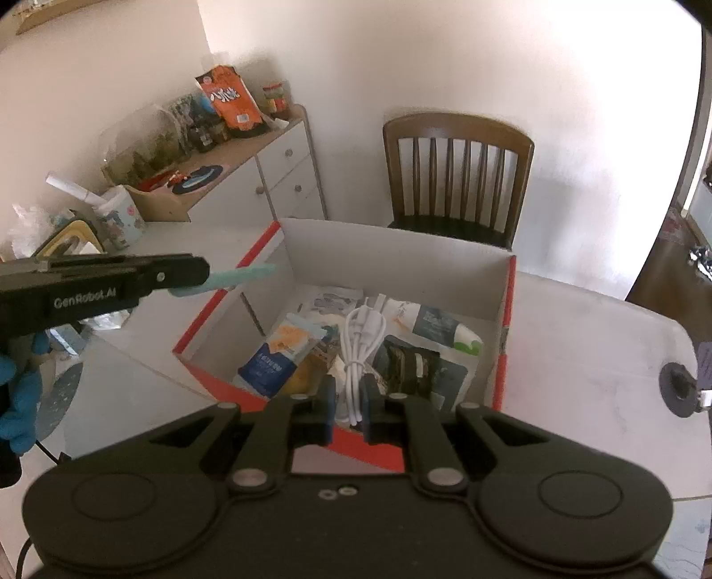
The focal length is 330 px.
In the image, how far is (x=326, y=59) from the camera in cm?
82.6

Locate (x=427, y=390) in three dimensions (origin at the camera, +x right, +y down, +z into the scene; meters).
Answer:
(0.068, 0.075, 0.277)

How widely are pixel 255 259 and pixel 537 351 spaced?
343 millimetres

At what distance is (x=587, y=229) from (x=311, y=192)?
1.00m

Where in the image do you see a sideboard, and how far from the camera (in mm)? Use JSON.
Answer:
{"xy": [249, 178], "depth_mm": 826}

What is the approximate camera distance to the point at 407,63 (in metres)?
0.76

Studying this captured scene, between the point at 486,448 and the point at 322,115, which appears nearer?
the point at 486,448

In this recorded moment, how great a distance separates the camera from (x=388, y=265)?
37.6 centimetres

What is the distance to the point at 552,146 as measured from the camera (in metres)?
0.77

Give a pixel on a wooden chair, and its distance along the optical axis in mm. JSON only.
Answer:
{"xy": [456, 178], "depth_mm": 976}

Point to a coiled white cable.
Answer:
(361, 339)

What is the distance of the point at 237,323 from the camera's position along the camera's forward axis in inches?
13.99

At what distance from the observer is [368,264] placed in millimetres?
388

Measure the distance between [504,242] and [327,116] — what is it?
2.353ft

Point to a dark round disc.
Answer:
(677, 388)

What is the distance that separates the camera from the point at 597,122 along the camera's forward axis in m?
0.64

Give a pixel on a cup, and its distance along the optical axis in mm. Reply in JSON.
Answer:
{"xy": [118, 218], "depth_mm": 586}

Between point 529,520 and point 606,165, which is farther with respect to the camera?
point 606,165

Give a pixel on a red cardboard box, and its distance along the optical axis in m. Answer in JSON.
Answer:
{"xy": [503, 348], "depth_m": 0.245}

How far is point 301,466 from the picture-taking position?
0.972 feet

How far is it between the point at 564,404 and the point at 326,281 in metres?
0.33

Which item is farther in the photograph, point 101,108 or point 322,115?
point 322,115

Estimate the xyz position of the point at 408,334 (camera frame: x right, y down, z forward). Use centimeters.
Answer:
(5.7, 2.8, 31.8)
